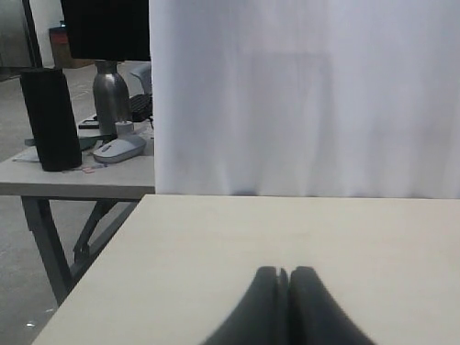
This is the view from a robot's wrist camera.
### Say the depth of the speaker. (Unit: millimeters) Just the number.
820

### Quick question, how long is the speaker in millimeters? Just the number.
189

